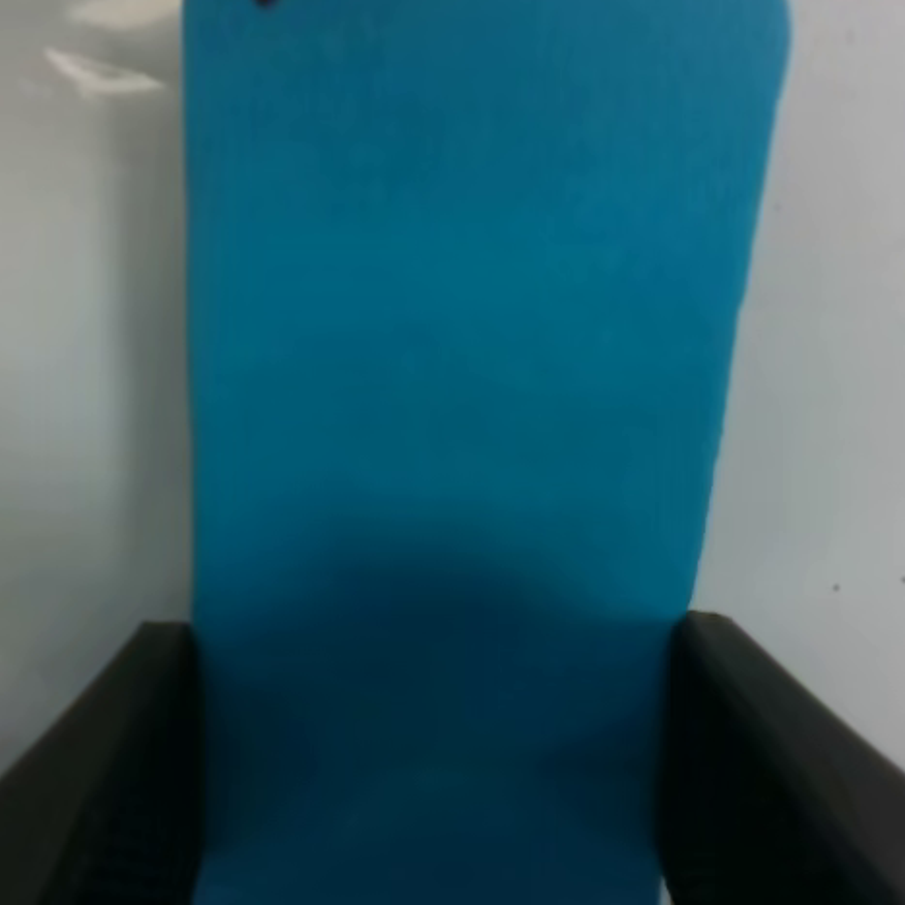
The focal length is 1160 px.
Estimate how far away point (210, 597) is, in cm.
10.9
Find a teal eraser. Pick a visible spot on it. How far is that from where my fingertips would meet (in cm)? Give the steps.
Where the fingertips would meet: at (432, 746), depth: about 12.0 cm
Teal eraser: at (477, 365), depth: about 10.3 cm
Forward = object depth - fingertip depth = 10.3 - 12.0 = -1.7 cm
Right of the fingertips: about 0.3 cm
Down from the fingertips: about -3.8 cm
Straight-line distance = sqrt(forward^2 + right^2 + down^2) = sqrt((-1.7)^2 + 0.3^2 + (-3.8)^2) = 4.2 cm
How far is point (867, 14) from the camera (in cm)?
10.8
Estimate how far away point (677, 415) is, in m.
0.105
